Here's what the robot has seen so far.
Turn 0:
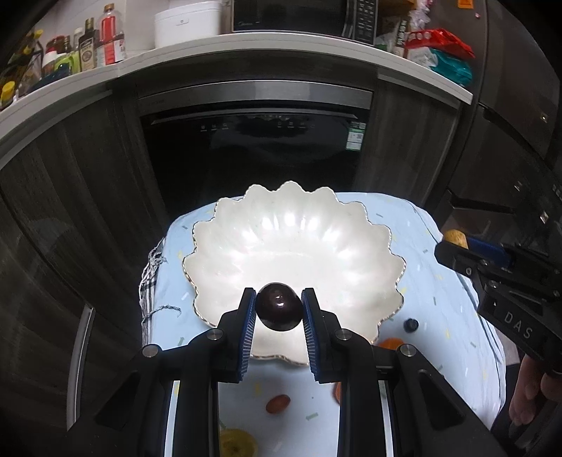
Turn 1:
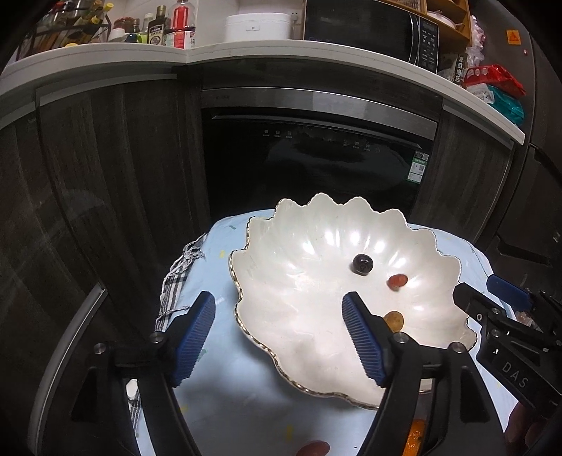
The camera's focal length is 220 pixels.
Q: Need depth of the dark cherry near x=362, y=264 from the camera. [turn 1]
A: Roughly 26.3 cm.
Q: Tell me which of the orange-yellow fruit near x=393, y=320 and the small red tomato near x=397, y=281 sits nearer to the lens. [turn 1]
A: That would be the orange-yellow fruit.
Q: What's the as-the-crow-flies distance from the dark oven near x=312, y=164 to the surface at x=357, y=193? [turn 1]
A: Best guess: 13.9 cm.
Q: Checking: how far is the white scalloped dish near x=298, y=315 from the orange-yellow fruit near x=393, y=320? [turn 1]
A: 10.5 cm or so.
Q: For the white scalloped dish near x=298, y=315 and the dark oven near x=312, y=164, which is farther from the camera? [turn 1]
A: I'd go with the dark oven.
